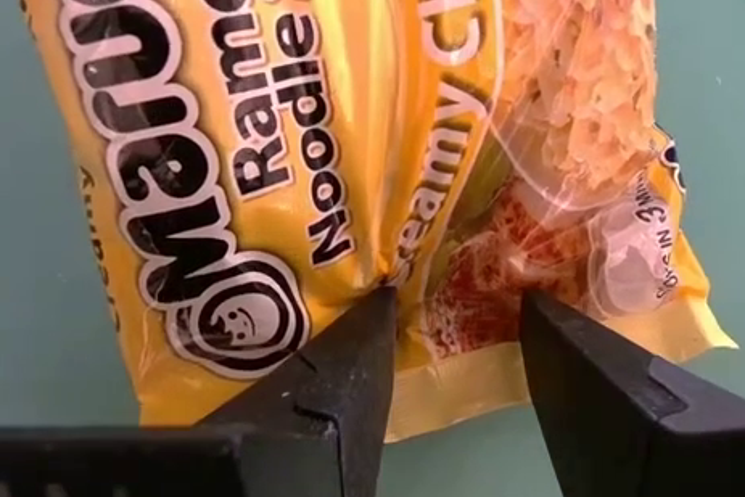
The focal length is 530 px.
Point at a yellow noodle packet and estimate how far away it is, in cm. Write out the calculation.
Position in the image: (375, 134)
Opposite edges: (87, 216), (654, 98)
Apparent span = sqrt((654 - 87)**2 + (216 - 98)**2) = 579 px
Physical span ~ 9.4 cm
Depth = focal length * physical span / apparent span = 530 * 9.4 / 579 = 8.6 cm
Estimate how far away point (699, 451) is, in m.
0.053
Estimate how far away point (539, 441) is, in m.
0.129
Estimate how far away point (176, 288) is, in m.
0.078
